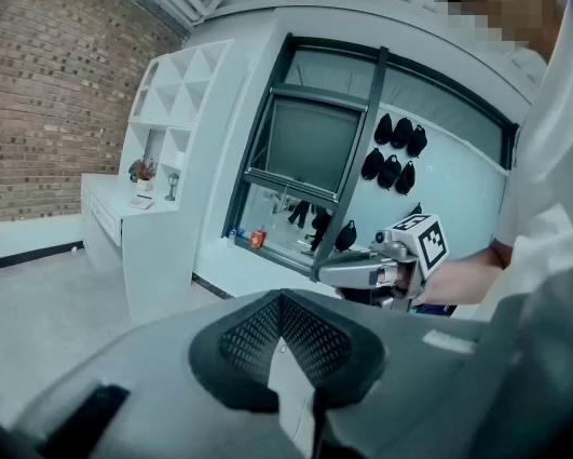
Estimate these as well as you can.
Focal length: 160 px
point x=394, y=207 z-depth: 1.3 meters.
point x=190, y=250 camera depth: 1.2 meters.
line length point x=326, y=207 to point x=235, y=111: 1.0 meters.
